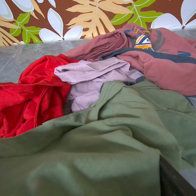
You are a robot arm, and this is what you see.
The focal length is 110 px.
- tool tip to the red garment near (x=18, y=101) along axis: 10.7cm
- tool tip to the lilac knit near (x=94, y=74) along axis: 16.2cm
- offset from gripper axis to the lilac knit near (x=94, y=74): left: 2.2cm, then up: 2.3cm
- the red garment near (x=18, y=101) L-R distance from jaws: left: 15.1cm
